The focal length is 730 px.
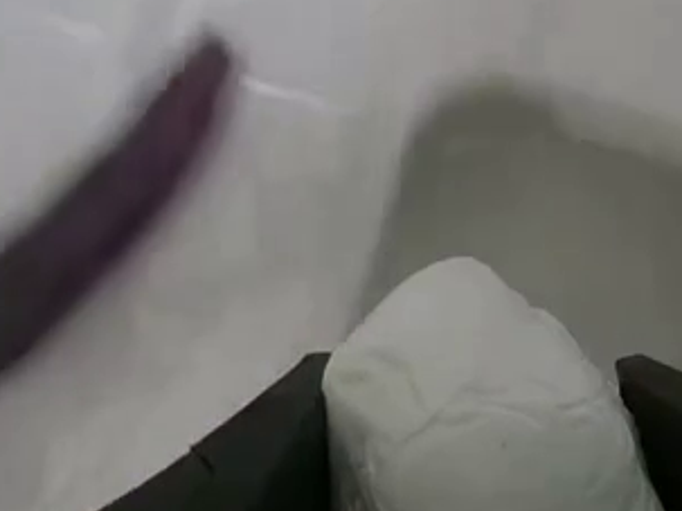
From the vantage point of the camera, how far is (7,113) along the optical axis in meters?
0.276

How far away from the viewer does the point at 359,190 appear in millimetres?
276

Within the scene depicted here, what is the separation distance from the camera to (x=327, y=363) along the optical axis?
99mm

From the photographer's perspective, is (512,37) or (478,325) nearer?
(478,325)

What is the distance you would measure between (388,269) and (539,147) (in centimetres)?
7.4

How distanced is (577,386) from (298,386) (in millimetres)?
35

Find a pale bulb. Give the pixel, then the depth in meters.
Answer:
(480, 428), 0.083 meters

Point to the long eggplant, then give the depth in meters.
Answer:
(52, 248), 0.248 meters

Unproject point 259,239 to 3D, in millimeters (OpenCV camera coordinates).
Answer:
(-30, -6, 280)

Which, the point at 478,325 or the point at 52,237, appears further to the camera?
the point at 52,237

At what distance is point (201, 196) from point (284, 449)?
21.4 centimetres

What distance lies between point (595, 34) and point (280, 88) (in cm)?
11.9

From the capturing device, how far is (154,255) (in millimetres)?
282

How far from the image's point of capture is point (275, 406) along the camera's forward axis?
3.36 inches

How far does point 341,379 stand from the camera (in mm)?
94

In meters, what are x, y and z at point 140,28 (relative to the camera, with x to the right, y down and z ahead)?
(-0.071, -0.081, 0.270)

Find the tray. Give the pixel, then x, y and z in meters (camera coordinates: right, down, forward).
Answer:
(626, 228), at (0.112, -0.011, 0.276)

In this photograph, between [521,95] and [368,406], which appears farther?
[521,95]

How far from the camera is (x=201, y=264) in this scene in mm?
282

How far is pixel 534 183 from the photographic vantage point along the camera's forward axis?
0.274 metres
